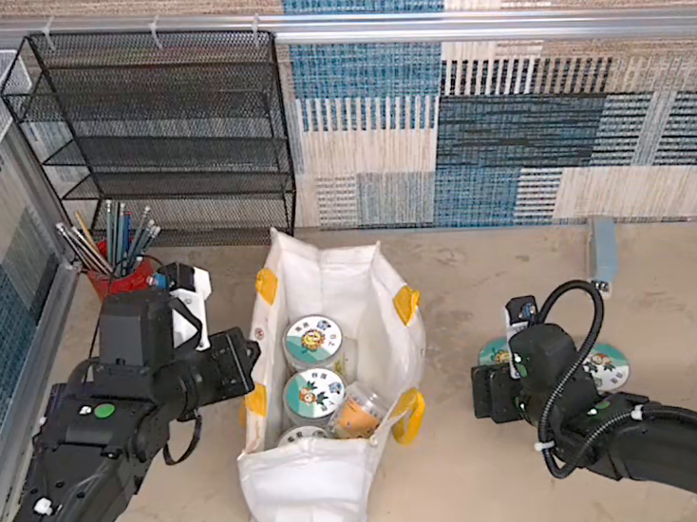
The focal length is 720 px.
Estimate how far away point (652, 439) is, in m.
0.625
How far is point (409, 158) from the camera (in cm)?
116.5
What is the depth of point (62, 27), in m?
0.946
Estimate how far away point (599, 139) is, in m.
1.144
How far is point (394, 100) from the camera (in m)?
1.081
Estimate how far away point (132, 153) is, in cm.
112.9
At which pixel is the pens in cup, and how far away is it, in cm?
(125, 246), 106.6 cm
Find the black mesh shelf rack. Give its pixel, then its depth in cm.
(111, 116), 109.0 cm
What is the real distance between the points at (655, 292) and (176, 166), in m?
0.791
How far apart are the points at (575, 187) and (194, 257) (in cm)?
65.3
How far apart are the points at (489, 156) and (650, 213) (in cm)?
32.0
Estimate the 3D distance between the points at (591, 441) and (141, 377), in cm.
40.6
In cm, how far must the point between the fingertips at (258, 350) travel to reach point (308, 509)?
22.0
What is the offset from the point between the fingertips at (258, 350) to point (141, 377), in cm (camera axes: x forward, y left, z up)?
-21.1, 6.1, -0.8
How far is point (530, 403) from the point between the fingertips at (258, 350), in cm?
31.0
